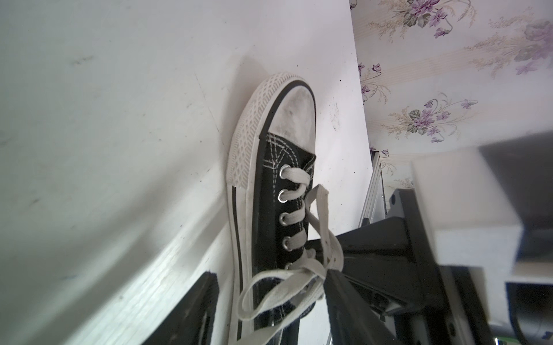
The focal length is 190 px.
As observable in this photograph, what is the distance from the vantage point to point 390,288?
4.59 inches

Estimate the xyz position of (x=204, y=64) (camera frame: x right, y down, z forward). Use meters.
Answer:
(-0.040, -0.059, 0.114)

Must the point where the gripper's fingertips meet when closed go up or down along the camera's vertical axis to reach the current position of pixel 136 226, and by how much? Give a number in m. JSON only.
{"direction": "up", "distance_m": 0.025}

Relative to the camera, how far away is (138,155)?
0.091 m

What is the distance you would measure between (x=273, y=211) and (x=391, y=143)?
0.558 meters

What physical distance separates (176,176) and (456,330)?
16.7 cm

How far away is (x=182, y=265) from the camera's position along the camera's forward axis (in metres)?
0.112

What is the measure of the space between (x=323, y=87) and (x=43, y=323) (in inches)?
11.34

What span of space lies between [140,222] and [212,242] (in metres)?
0.046

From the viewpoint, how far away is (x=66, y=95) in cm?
7.3

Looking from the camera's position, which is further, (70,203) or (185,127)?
(185,127)

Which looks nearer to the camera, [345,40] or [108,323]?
[108,323]

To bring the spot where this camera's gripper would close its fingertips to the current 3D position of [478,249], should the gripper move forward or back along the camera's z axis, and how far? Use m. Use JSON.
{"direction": "back", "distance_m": 0.034}

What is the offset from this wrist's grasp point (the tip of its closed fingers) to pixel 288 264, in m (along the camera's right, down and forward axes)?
(0.010, 0.011, 0.040)

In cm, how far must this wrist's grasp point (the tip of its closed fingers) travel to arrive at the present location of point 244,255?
3.8

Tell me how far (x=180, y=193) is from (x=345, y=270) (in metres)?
0.118

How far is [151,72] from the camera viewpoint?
0.307 ft

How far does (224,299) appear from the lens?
0.452ft

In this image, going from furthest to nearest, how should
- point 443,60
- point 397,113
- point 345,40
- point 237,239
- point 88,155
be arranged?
point 397,113 > point 443,60 > point 345,40 > point 237,239 > point 88,155

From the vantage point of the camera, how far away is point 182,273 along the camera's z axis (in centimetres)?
11.2

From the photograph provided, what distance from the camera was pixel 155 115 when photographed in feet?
0.312

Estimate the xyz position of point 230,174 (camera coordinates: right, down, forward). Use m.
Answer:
(-0.028, 0.002, 0.126)

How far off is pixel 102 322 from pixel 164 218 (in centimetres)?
4.6

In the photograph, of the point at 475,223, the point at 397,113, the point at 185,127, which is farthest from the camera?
the point at 397,113

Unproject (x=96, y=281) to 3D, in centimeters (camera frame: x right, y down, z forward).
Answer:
(-7.6, 4.5, 8.3)

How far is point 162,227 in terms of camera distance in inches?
4.01
